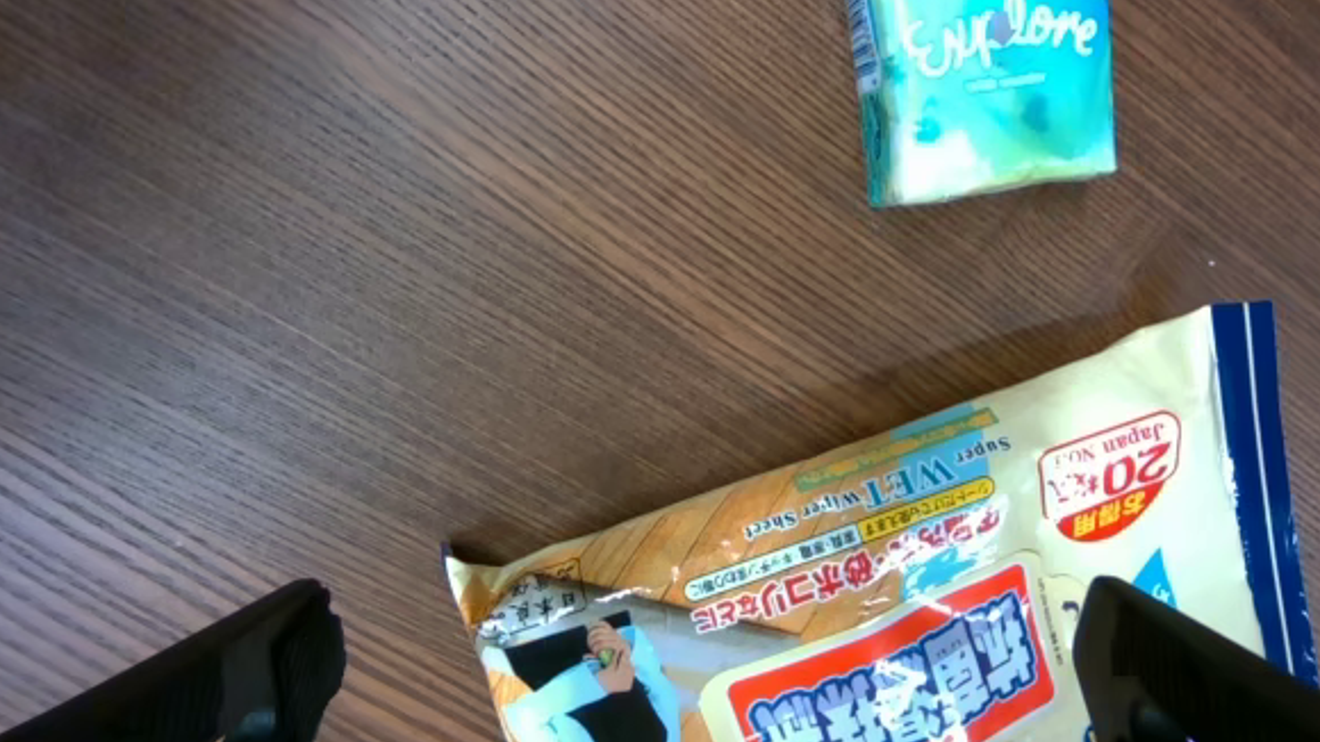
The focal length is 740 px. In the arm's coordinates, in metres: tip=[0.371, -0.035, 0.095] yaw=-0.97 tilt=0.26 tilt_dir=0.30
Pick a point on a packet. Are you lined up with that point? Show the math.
Packet: pixel (977, 23)
Where the gripper would land: (675, 402)
Offset right in the image ≈ 0.063 m
Offset up in the image ≈ 0.090 m
Image right, in the arm's axes = (cos(yaw), sin(yaw)) = (cos(-0.97), sin(-0.97)) = (0.565, -0.825)
Image up, in the arm's axes = (-sin(yaw), cos(yaw)) = (0.825, 0.565)
Move = offset right × image right + offset up × image up = 0.063 × (0.565, -0.825) + 0.090 × (0.825, 0.565) = (0.110, -0.001) m
Target = tip + move = (0.371, -0.035) + (0.110, -0.001) = (0.481, -0.036) m
Length of the move = √(0.110² + (-0.001)²) = 0.110 m
Lined up (within 0.02 m)? 0.110 ≥ 0.02, so no
